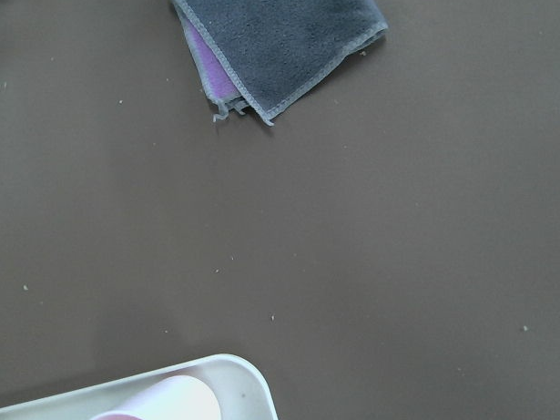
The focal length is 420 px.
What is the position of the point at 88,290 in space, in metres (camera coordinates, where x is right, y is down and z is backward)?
(-0.153, 0.064, -0.335)

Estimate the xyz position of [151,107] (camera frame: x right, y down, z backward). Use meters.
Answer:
(-0.099, -0.079, -0.324)

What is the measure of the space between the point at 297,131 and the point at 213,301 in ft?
0.457

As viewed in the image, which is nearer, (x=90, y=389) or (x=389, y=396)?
(x=389, y=396)

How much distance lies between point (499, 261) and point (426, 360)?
0.081 metres

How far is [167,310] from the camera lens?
32.2cm

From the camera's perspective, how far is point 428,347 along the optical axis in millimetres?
283

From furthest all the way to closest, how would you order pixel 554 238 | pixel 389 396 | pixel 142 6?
pixel 142 6 → pixel 389 396 → pixel 554 238

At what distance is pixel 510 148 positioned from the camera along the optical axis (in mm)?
273

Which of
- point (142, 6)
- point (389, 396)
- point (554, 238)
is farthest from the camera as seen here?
point (142, 6)

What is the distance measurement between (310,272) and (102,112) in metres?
0.206

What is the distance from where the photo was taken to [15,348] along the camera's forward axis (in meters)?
0.349

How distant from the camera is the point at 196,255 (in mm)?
317

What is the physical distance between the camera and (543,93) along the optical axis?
26.9 cm

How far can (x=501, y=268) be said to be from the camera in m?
0.274

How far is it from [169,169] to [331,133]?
0.125m

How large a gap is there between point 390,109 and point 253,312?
173 millimetres

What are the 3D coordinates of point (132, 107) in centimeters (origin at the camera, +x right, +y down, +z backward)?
(-11.5, -8.0, -32.7)

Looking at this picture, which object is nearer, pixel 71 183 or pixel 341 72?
pixel 341 72

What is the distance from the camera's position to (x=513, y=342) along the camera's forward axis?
273 millimetres

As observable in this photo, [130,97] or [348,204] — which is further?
[130,97]

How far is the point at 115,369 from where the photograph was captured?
1.083 ft

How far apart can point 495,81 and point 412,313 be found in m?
0.163
